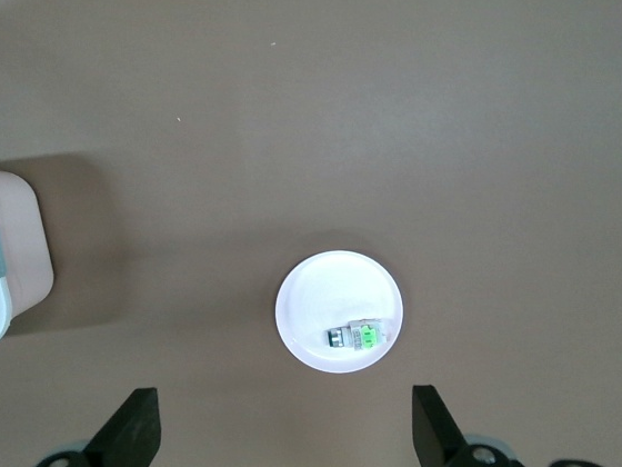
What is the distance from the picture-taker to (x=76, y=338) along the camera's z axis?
2.159 ft

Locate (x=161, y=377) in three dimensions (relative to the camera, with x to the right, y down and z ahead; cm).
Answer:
(-23.1, 22.3, 66.3)

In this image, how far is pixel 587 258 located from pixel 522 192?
13.9 cm

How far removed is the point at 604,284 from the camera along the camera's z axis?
62.4 cm

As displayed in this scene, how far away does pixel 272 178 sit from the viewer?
616 millimetres

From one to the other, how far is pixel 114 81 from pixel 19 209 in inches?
8.47

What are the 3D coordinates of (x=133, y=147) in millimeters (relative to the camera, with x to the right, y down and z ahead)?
(-253, -123, 615)

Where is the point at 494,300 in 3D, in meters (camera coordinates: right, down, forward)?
(0.273, 0.100, 0.632)

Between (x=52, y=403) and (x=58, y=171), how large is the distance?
14.33 inches

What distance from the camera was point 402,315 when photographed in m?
0.639

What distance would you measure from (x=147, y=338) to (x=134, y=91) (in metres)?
0.363

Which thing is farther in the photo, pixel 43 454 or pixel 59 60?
pixel 43 454

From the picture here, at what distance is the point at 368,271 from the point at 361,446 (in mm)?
284

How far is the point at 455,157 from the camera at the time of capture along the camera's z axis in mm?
604

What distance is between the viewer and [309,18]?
1.915 ft

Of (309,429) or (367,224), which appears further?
(309,429)

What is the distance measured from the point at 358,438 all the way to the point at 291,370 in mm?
153

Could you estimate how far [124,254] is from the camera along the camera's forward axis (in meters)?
0.637

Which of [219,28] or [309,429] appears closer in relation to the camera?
[219,28]

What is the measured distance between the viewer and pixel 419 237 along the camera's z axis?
622 millimetres

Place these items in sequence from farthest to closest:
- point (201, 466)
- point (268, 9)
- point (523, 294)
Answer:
point (201, 466) → point (523, 294) → point (268, 9)

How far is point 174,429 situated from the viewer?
67.5 cm

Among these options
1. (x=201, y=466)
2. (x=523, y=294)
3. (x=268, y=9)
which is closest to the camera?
(x=268, y=9)
